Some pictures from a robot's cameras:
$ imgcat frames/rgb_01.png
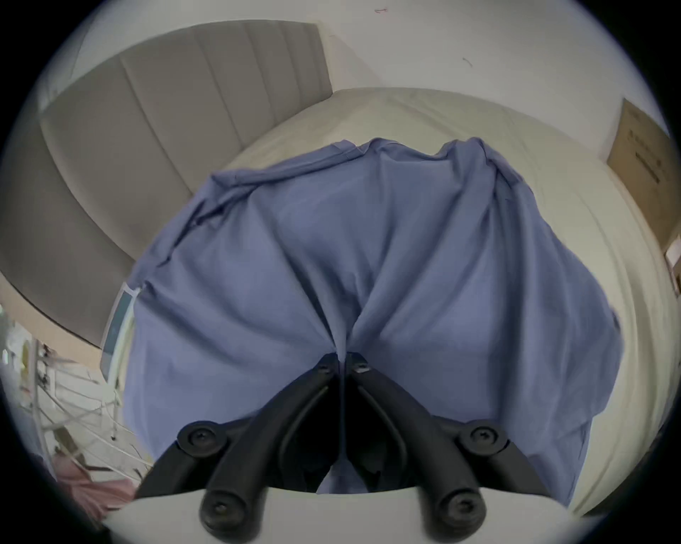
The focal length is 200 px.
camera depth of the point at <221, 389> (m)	0.135
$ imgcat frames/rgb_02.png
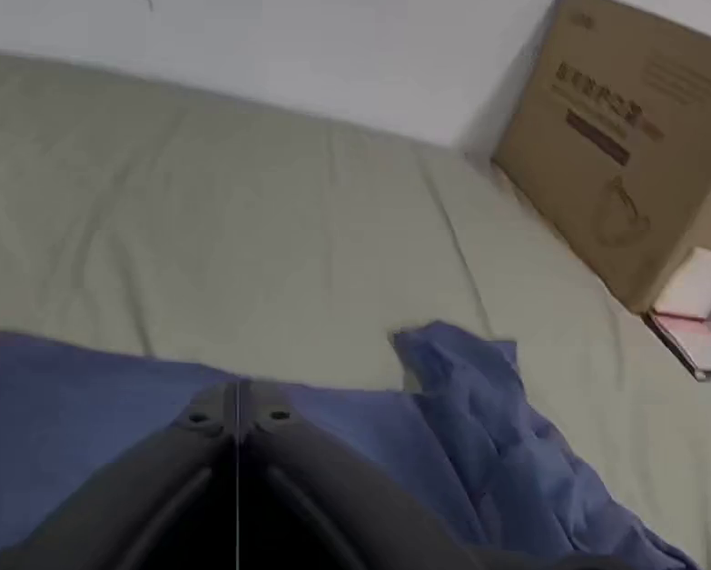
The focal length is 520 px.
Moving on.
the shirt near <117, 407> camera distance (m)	0.366
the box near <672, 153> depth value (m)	0.836
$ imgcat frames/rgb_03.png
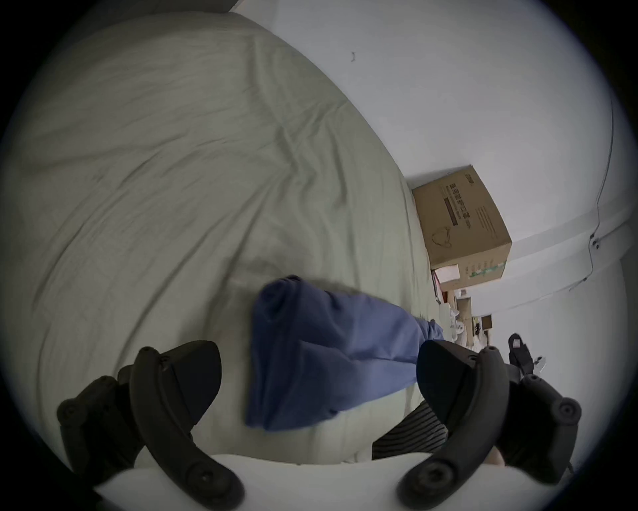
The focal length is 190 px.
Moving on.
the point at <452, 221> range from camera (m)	0.905
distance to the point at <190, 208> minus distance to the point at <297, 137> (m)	-0.136
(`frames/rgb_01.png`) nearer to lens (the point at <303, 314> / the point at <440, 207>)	point at <303, 314>
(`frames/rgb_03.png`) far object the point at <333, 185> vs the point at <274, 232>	point at <333, 185>
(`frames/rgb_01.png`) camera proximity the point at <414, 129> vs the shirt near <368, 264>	shirt near <368, 264>
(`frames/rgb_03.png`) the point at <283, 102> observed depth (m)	0.259
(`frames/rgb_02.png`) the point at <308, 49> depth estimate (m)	1.011
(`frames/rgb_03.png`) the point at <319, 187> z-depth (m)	0.259
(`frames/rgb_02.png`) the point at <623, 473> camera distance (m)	0.538
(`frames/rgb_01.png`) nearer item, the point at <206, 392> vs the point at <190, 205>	point at <206, 392>
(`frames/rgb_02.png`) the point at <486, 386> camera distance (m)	0.513
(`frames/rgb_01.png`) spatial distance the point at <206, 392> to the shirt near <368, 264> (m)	0.186
